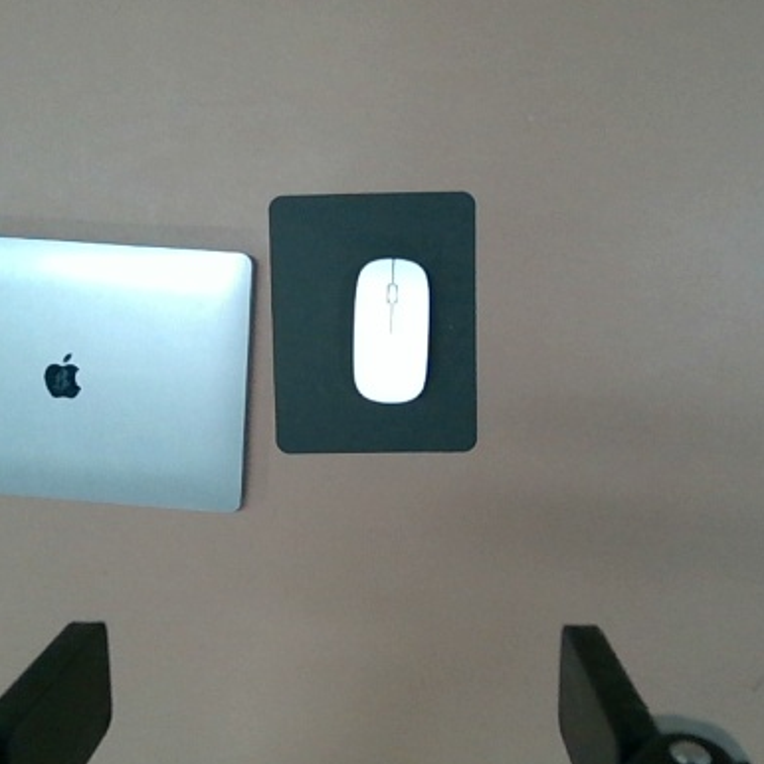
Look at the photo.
> Would moving the gripper leftward in the image take it from the mouse toward the laptop?
Yes.
> Is the laptop closest to the right or left edge of the photo?
Left.
